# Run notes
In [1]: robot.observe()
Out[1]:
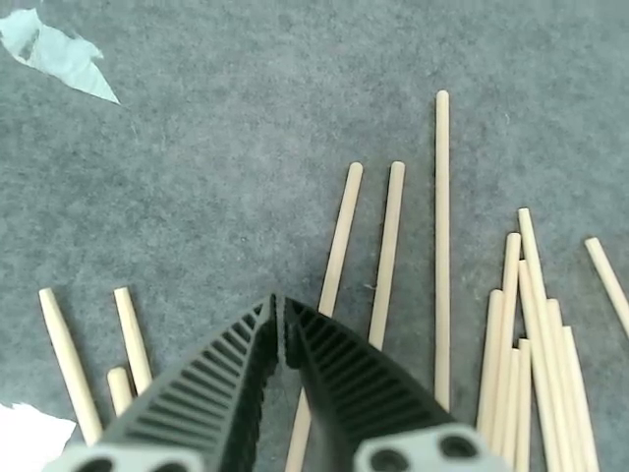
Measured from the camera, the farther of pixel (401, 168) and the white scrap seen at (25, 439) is pixel (401, 168).
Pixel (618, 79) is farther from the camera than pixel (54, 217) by 8 cm.
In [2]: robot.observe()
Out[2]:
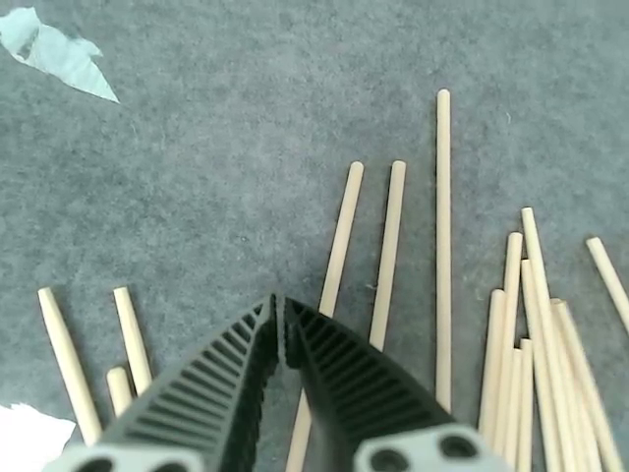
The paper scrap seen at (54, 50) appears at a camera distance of 16 cm.
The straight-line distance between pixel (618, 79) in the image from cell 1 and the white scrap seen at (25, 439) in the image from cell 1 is 31 cm.
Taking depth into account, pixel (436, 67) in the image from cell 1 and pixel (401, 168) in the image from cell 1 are 5 cm apart.
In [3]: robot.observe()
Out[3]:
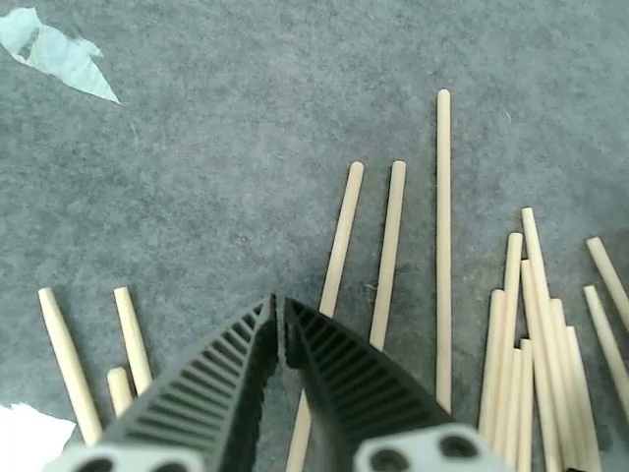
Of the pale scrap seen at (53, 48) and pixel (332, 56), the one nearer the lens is the pale scrap seen at (53, 48).
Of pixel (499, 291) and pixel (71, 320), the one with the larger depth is pixel (499, 291).
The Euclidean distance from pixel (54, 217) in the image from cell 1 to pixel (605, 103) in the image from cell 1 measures 26 cm.
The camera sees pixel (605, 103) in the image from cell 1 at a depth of 23 cm.
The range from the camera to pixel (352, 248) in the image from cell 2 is 18 cm.
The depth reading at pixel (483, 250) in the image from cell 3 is 20 cm.
